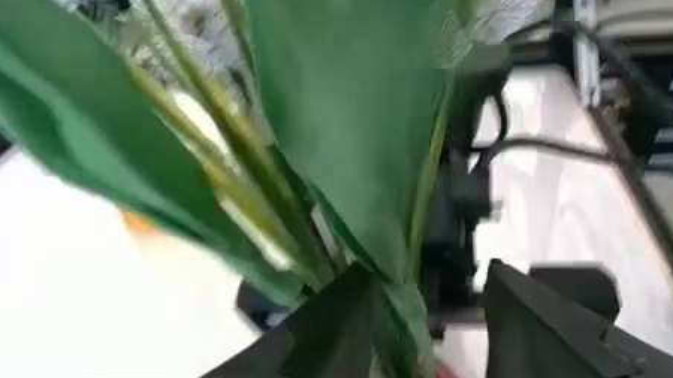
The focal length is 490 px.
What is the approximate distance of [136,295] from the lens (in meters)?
0.417

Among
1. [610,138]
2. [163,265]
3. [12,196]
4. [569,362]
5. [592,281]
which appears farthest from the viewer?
[12,196]

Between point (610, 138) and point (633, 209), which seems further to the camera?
point (610, 138)

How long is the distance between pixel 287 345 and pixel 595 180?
0.466 m

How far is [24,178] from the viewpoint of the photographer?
1.956 ft

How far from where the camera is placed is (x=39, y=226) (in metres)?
0.517

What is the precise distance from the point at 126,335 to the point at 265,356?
1.188 feet

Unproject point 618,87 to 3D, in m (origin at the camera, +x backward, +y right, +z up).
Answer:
(-0.656, 0.403, 0.146)

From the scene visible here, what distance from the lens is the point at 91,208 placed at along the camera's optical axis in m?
0.529

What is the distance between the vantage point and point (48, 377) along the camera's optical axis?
14.30 inches

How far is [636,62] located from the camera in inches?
24.70

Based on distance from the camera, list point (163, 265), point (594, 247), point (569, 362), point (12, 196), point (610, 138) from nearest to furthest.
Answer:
1. point (569, 362)
2. point (594, 247)
3. point (163, 265)
4. point (610, 138)
5. point (12, 196)

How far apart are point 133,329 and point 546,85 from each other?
0.548 m

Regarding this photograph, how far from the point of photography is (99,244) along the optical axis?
478 millimetres

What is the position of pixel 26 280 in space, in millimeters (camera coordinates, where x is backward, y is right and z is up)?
(-452, -272, -81)

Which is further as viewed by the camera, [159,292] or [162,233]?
[162,233]

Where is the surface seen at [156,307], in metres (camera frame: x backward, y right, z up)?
(-0.403, -0.144, -0.095)

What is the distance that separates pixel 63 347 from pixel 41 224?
7.26 inches

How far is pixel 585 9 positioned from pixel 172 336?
59.1cm

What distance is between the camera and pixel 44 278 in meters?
0.450

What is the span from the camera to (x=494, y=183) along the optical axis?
1.541 feet

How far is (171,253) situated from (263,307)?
0.221 m

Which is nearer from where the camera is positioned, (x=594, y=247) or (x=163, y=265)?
(x=594, y=247)
